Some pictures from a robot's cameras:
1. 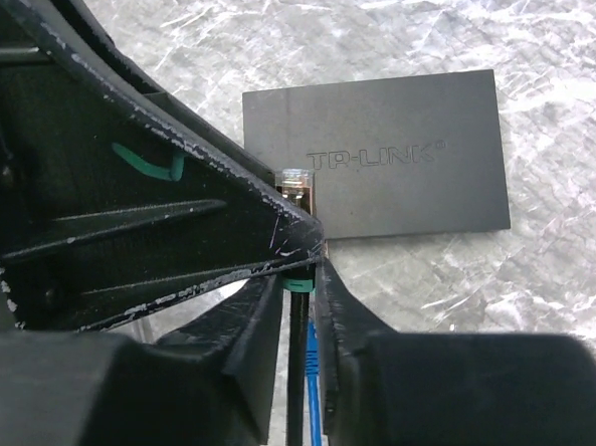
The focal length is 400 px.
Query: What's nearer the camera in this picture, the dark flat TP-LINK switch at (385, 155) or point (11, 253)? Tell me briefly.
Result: That's point (11, 253).
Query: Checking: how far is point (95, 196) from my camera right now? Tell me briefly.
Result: Somewhere near 9.6 centimeters.
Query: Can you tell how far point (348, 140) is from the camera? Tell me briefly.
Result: 24.4 centimeters.
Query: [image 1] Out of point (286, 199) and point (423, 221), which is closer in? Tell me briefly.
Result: Point (286, 199) is in front.
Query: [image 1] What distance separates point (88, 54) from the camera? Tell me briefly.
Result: About 8.2 centimeters.
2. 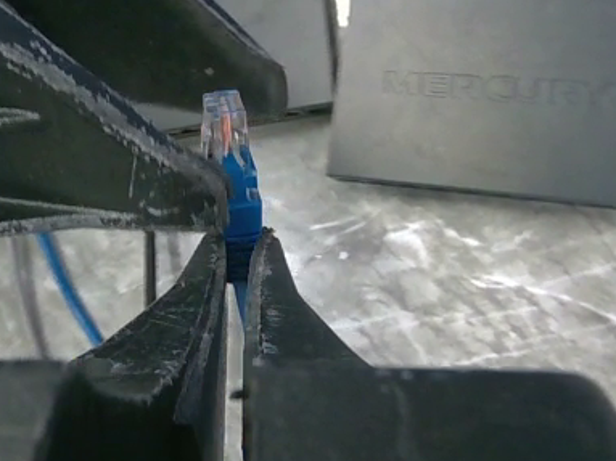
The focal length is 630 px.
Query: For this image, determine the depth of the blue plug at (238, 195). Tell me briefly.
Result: Roughly 13.1 centimeters.
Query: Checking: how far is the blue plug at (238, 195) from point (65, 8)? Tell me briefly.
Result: They're about 6.1 centimeters apart.
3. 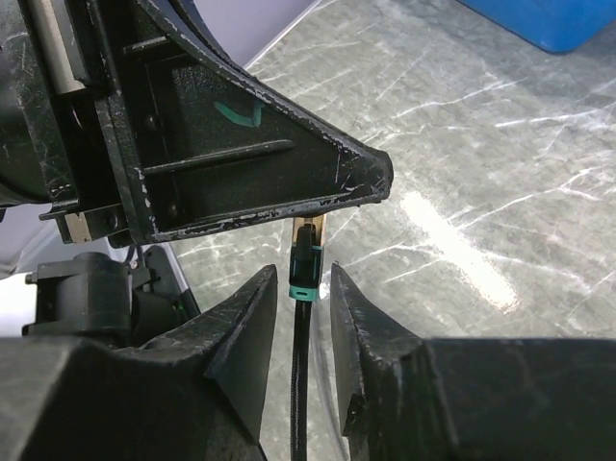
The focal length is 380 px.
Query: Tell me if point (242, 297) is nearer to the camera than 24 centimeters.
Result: Yes
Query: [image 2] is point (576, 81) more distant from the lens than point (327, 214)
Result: No
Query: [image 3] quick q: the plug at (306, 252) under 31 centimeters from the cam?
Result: Yes
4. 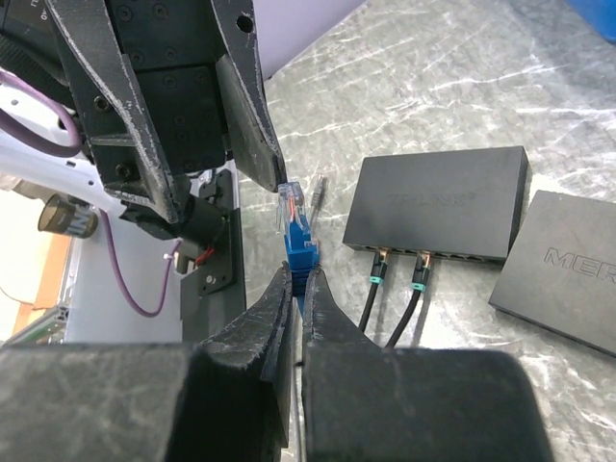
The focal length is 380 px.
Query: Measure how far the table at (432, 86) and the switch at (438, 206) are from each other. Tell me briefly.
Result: Approximately 16.5 centimeters.
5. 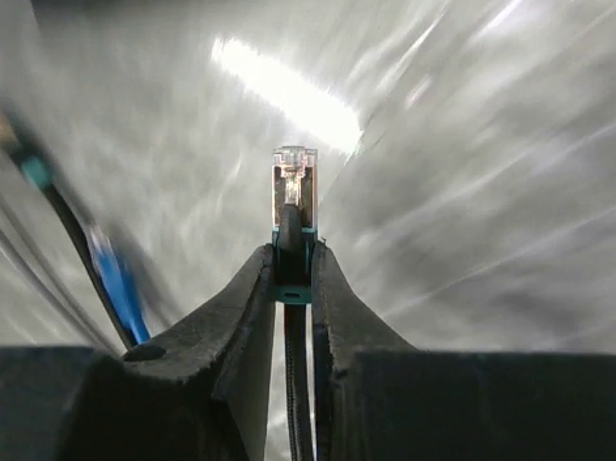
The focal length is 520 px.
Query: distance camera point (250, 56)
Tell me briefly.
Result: It's about 18.2 centimeters away.
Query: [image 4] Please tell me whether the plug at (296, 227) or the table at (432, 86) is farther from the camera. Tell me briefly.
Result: The table is further.
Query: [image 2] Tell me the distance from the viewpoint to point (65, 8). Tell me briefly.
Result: Close to 13.9 centimeters.
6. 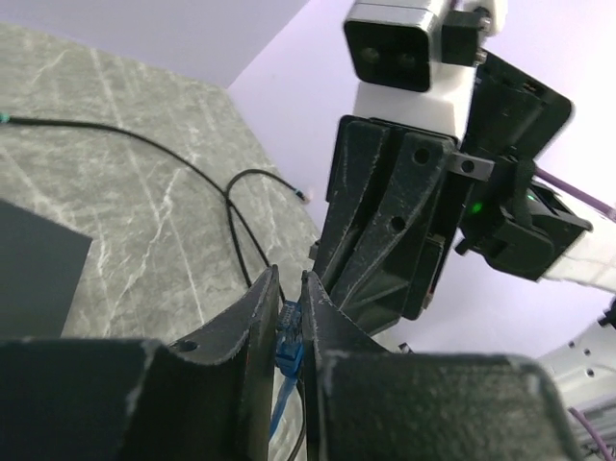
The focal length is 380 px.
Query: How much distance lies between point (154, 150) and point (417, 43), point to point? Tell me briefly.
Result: I'd say 45.3 centimeters.
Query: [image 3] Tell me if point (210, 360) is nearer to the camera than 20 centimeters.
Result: Yes
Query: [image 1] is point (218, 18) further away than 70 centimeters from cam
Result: No
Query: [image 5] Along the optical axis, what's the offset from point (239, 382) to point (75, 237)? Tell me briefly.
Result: It's 15.3 centimeters farther away.
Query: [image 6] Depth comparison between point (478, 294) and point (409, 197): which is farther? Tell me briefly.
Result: Looks like point (478, 294).
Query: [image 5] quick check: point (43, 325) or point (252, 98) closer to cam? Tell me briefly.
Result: Point (252, 98), by the look of it.
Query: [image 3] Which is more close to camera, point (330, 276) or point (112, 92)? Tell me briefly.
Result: Point (112, 92) is closer.
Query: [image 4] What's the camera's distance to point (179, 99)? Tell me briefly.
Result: It's 18.0 centimeters away.
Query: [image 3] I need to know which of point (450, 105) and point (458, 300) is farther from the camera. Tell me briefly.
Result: Point (450, 105) is the farther one.
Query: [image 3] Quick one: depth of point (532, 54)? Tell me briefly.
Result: That's 36.7 centimeters.
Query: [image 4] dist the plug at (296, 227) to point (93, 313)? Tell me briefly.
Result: Around 74.1 centimeters, point to point.
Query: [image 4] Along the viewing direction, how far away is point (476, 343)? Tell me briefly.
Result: Close to 30.7 centimeters.
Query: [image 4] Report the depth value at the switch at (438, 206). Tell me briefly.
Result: Depth: 34.1 centimeters.
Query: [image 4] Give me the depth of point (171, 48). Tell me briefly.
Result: Close to 17.3 centimeters.
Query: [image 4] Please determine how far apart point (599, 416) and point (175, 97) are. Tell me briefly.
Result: Estimated: 32.2 centimeters.
